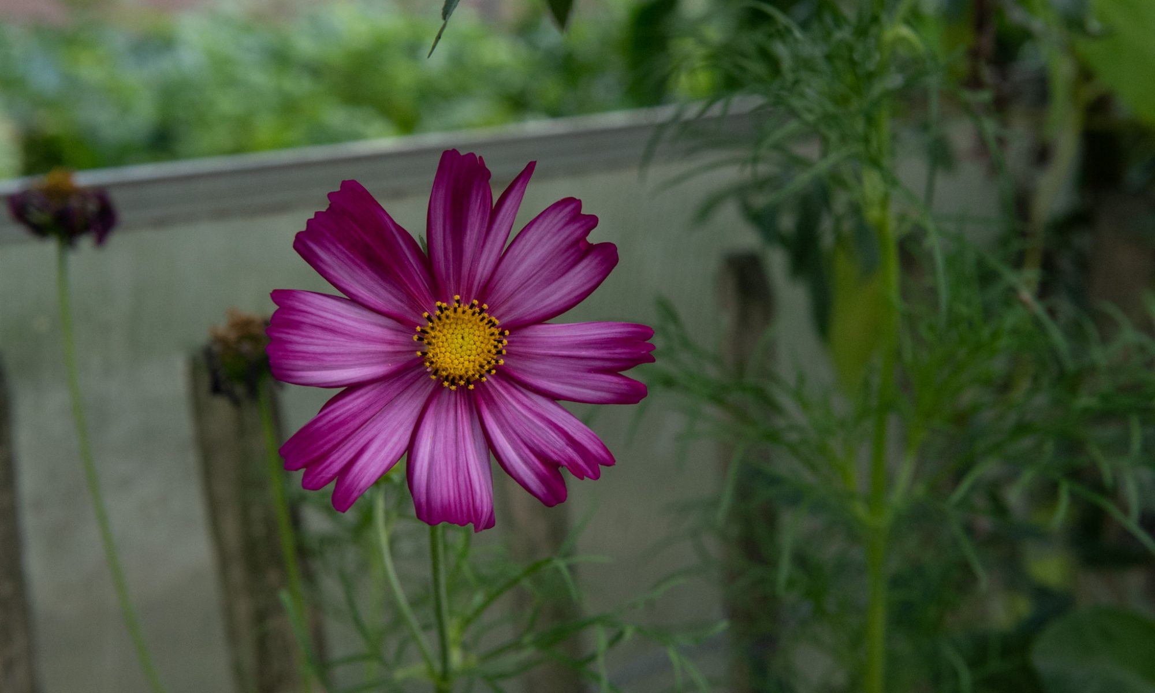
- Estimate the camera's range to the flower disc florets.
- Approx. 23.2 cm.
- For the thin green stalk @ (x=396, y=583) and pixel (x=423, y=272), which is farther from the camera?
- The thin green stalk @ (x=396, y=583).
- Where along the depth axis is the pink cosmos flower, counting from the camera?
- Approx. 23.3 cm.
- I want to know how far the pink cosmos flower @ (x=451, y=347) is from the magenta petal @ (x=358, y=434).
- Approx. 2.2 cm.
